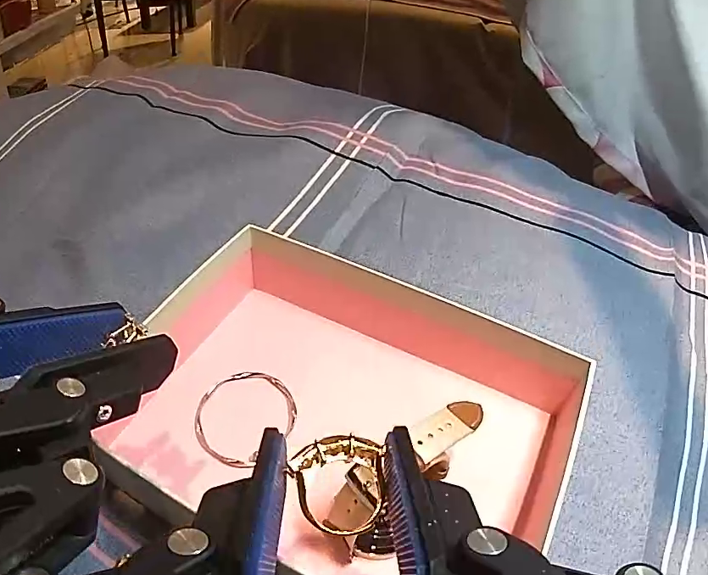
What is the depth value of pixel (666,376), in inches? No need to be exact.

about 11 inches

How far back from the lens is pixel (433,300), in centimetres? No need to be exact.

about 26 centimetres

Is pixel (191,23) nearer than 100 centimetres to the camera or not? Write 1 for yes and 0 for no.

0

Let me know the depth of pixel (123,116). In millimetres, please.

about 447 millimetres

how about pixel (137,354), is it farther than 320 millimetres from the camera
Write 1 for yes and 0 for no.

0

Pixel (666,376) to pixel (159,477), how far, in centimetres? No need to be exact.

about 30 centimetres

